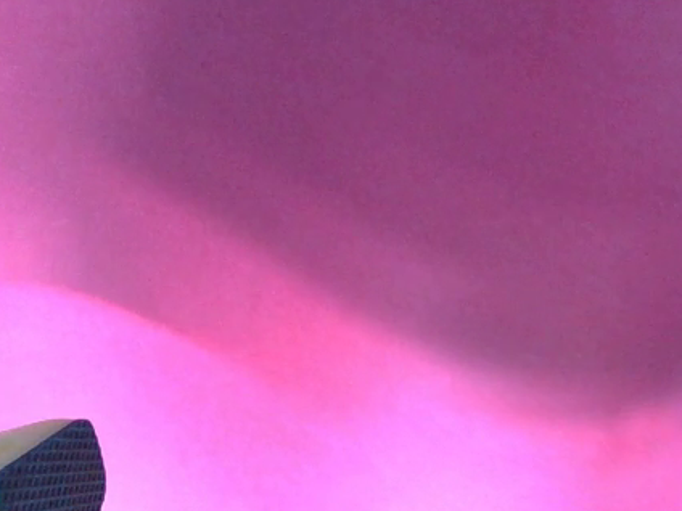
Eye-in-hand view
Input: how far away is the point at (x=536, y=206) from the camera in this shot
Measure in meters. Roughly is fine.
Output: Depth: 0.11 meters.
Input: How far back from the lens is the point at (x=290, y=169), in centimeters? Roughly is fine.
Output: 11 centimeters.
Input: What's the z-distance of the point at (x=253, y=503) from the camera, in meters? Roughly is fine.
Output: Looks like 0.14 meters.
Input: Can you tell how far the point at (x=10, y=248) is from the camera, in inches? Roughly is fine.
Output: 5 inches, roughly.
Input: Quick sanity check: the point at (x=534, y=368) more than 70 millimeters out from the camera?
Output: Yes
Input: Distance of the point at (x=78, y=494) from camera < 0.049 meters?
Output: No
